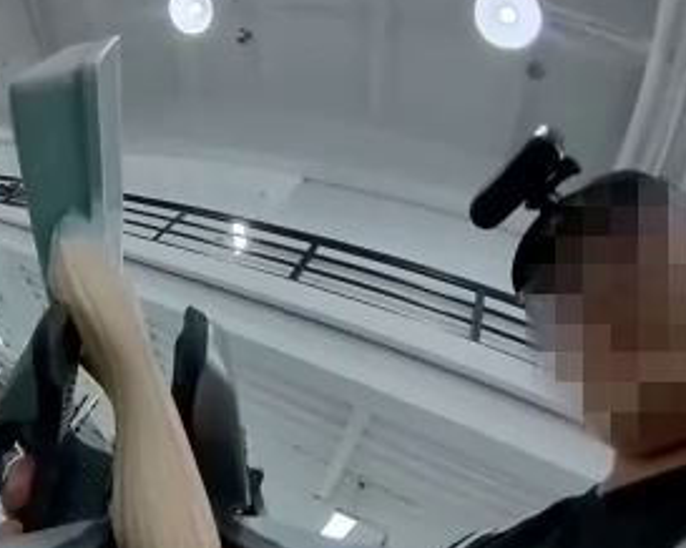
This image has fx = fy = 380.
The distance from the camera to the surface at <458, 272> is 354 cm.
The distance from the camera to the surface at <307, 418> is 313 cm.
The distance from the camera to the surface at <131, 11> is 475 cm.
